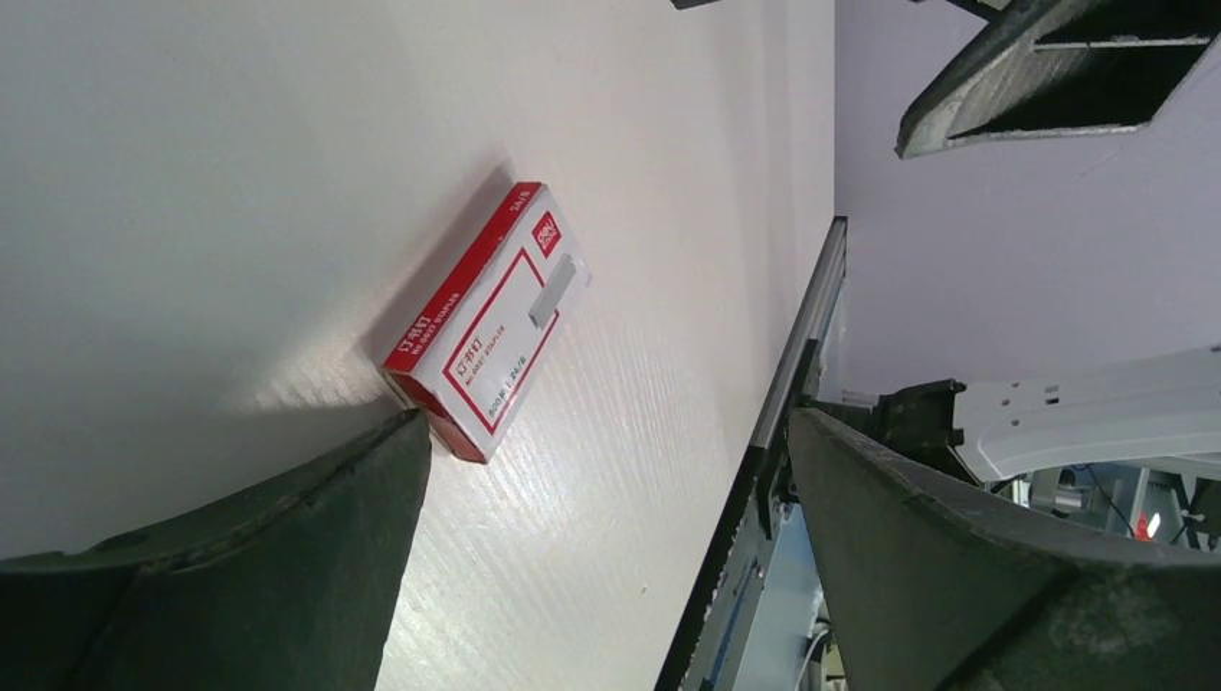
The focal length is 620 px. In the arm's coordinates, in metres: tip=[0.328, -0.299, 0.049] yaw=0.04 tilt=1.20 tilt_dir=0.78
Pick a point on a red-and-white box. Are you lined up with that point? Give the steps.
Red-and-white box: pixel (468, 356)
Spot straight below the gripper: (504, 406)
Offset right in the picture ~ -0.013 m
Offset up in the picture ~ 0.017 m
Picture right, in the arm's axes = (cos(yaw), sin(yaw)) = (cos(0.04), sin(0.04)) = (0.999, 0.040)
Picture up, in the arm's axes = (-sin(yaw), cos(yaw)) = (-0.040, 0.999)
Move = offset right * picture right + offset up * picture up = -0.013 * (0.999, 0.040) + 0.017 * (-0.040, 0.999) = (-0.014, 0.016) m
New position = tip + move = (0.328, -0.299) + (-0.014, 0.016) = (0.314, -0.283) m
Length of the move = sqrt((-0.014)**2 + 0.016**2) = 0.021 m
Lined up (within 0.02 m)? 0.021 >= 0.02, so no
